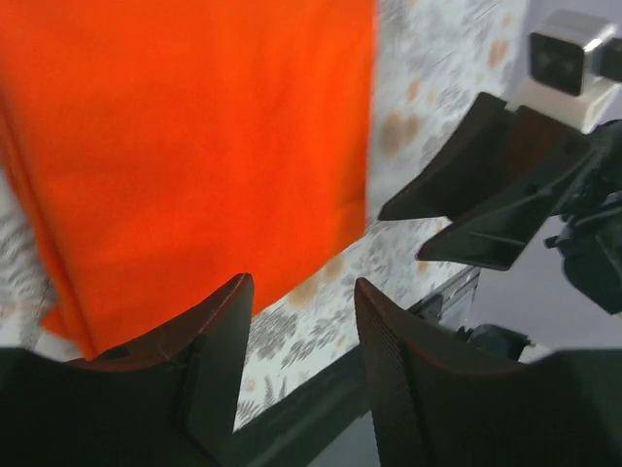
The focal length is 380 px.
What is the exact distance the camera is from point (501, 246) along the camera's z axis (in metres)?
0.274

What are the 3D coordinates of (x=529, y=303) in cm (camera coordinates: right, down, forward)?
(42.6, 12.4, 71.2)

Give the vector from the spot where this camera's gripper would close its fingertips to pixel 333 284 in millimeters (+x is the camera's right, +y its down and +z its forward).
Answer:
(31, 28, 219)

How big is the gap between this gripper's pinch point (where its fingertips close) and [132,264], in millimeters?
86

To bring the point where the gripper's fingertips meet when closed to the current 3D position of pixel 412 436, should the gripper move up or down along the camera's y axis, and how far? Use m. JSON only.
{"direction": "down", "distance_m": 0.018}

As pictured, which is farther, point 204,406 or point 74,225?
point 74,225

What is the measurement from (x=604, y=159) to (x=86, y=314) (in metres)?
0.361

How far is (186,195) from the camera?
0.645ft

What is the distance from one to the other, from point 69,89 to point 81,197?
0.042 meters

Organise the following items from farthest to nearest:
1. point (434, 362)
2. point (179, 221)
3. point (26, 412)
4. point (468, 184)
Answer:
point (468, 184) > point (179, 221) > point (434, 362) > point (26, 412)

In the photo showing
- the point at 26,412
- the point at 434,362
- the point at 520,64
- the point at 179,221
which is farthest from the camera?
the point at 520,64

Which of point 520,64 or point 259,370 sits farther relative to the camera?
point 520,64

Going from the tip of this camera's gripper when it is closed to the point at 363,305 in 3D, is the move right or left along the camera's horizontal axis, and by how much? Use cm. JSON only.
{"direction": "right", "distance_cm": 2.1}

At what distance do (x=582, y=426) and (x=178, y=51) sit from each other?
18.4cm

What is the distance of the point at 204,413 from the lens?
0.278 ft

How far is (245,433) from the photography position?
0.324 m

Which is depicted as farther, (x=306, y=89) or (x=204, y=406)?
(x=306, y=89)

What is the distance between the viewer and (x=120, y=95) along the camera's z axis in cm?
15.6

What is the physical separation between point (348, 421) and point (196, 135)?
420 mm

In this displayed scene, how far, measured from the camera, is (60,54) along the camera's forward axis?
0.134 m

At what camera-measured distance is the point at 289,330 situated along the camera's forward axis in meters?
0.332

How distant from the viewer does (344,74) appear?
0.255 meters

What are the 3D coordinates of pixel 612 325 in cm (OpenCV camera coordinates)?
(50.9, 14.5, 62.0)

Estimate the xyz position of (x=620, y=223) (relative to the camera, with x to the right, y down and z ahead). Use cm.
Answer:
(25.6, -1.1, 30.3)

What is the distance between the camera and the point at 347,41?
250 mm

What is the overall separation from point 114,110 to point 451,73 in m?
0.404

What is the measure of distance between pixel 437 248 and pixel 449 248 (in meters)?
0.011
